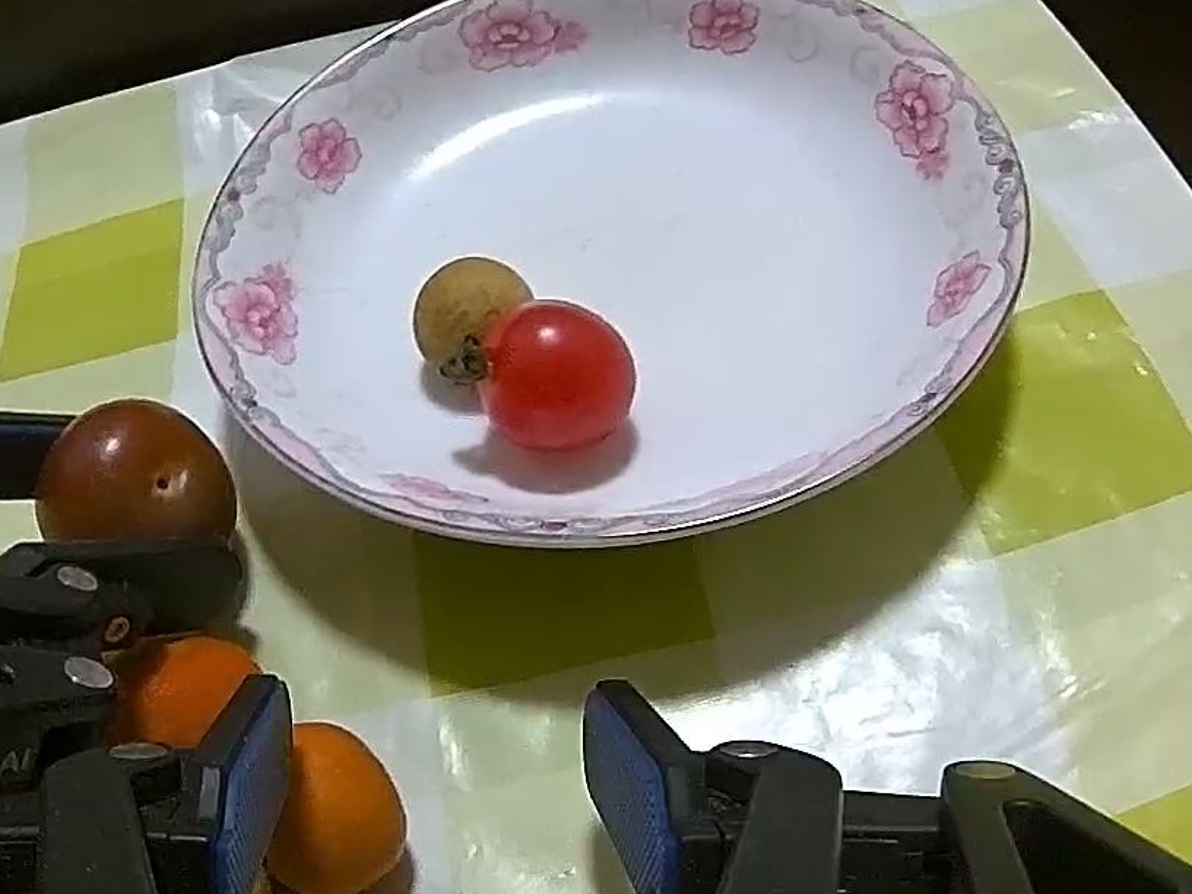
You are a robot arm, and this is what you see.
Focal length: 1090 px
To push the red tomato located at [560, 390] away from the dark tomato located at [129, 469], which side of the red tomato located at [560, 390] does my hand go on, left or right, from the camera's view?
left
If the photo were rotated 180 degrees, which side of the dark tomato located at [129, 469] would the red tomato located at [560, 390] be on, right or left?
left
